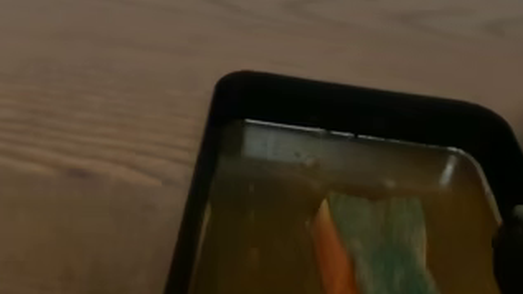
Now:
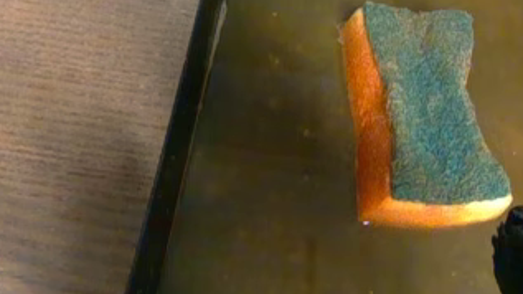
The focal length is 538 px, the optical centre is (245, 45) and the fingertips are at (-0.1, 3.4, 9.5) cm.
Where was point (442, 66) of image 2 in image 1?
[401, 245]
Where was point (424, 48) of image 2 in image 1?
[384, 230]
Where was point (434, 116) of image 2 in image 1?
[400, 288]
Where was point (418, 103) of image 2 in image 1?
[385, 278]
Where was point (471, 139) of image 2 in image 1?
out of view
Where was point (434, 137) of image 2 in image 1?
out of view
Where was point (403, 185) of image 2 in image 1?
out of view
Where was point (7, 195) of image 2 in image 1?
out of view
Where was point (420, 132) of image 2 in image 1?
out of view
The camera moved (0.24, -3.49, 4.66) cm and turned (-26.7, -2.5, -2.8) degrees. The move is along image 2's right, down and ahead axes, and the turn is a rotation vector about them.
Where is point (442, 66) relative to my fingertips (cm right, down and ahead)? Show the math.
Same point in image 1: (401, 245)
Lens distortion: small
Corrected for the turn = (401, 245) rotated by (26.7, 2.5, 2.8) degrees = (413, -6)
Disparity in y = -6 − 66 = -72 px
Pixels from centre = -6 − 45 = -51 px
Depth = (focal length × move down − pixels from centre × move ahead) / disparity = (538 × (-3.49) − (-51) × 4.66) / (-72) = (-1877.62 − (-237.66)) / (-72) = -1639.96 / (-72) = 22.8 cm
Right of the camera = (x − centre x) × depth / focal length = (442 − 245) × 22.8 / 538 = 8.3 cm
Down from the camera = (y − centre y) × depth / focal length = (66 − 45) × 22.8 / 538 = 0.9 cm
From the fingertips = (right, down, depth) − fingertips = (8.3, 0.9, 22.8) − (-0.1, 3.4, 9.5) = (8.4, -2.5, 13.3) cm
Is that point where the fingertips would close? no
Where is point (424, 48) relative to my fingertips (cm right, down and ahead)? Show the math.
Same point in image 1: (384, 230)
Lens distortion: small
Corrected for the turn = (384, 230) rotated by (26.7, 2.5, 2.8) degrees = (399, -20)
Disparity in y = -20 − 48 = -68 px
Pixels from centre = -20 − 45 = -65 px
Depth = (focal length × move down − pixels from centre × move ahead) / disparity = (538 × (-3.49) − (-65) × 4.66) / (-68) = (-1877.62 − (-302.9)) / (-68) = -1574.72 / (-68) = 23.2 cm
Right of the camera = (x − centre x) × depth / focal length = (424 − 245) × 23.2 / 538 = 7.7 cm
Down from the camera = (y − centre y) × depth / focal length = (48 − 45) × 23.2 / 538 = 0.1 cm
From the fingertips = (right, down, depth) − fingertips = (7.7, 0.1, 23.2) − (-0.1, 3.4, 9.5) = (7.8, -3.3, 13.7) cm
Is that point where the fingertips would close? no
